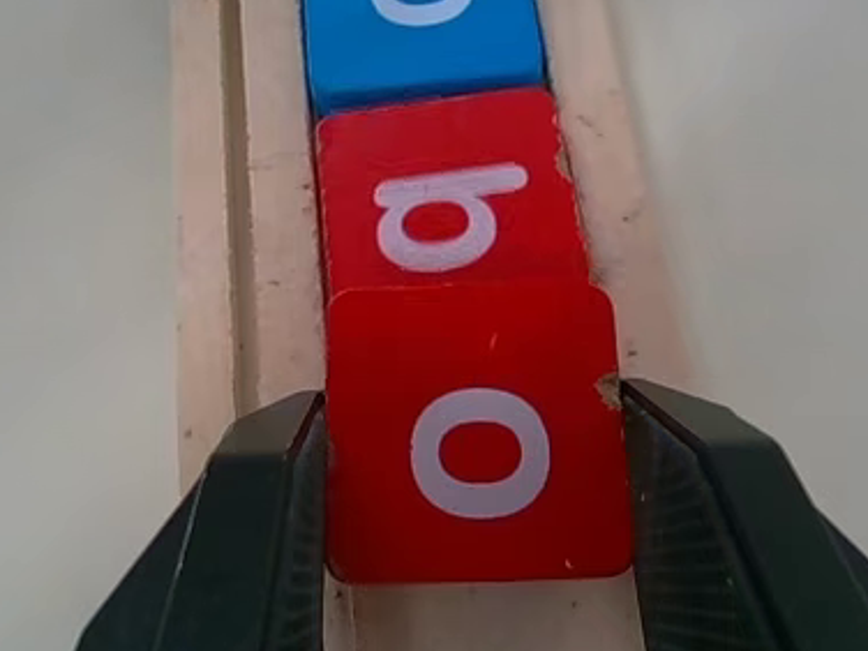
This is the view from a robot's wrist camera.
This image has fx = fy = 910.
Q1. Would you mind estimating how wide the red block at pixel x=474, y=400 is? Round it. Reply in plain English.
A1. 3 centimetres wide.

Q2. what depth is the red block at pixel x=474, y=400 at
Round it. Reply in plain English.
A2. Approximately 9 centimetres.

